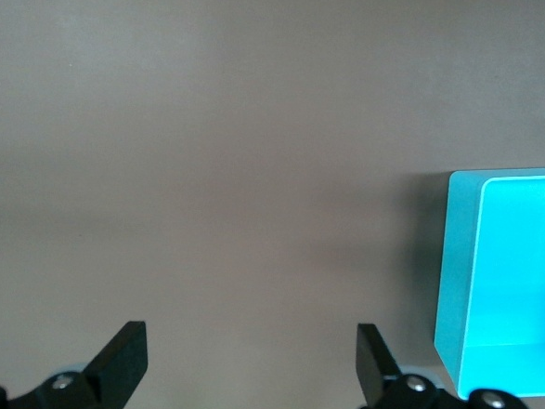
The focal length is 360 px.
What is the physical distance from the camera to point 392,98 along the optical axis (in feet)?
1.616

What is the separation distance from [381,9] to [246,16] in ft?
0.580

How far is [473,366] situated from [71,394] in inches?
24.50

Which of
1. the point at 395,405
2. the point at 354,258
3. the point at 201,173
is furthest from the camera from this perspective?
the point at 354,258

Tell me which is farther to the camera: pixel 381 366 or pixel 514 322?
pixel 514 322

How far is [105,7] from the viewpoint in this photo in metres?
0.461

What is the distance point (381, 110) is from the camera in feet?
1.629

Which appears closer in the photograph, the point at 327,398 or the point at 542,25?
the point at 542,25

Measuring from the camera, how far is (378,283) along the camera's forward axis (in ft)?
1.860

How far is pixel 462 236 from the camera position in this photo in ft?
1.575

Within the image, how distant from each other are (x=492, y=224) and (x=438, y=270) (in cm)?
10.7

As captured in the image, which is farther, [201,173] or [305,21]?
[201,173]

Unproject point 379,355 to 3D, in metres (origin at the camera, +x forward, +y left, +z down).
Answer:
(0.121, -0.036, 0.051)

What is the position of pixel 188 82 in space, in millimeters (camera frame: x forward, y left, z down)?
(485, 113, -165)

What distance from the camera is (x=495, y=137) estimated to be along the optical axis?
0.507m

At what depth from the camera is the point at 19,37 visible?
0.470 meters

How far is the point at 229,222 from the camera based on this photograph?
0.539 meters

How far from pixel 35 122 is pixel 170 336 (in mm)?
379

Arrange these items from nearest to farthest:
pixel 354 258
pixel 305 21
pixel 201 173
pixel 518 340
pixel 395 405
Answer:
1. pixel 395 405
2. pixel 305 21
3. pixel 201 173
4. pixel 354 258
5. pixel 518 340

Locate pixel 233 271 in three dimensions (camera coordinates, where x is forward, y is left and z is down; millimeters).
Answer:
(560, 60, 104)

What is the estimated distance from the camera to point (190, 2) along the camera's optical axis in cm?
46.0

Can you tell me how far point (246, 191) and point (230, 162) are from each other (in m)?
0.048

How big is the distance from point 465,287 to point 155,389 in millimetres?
522
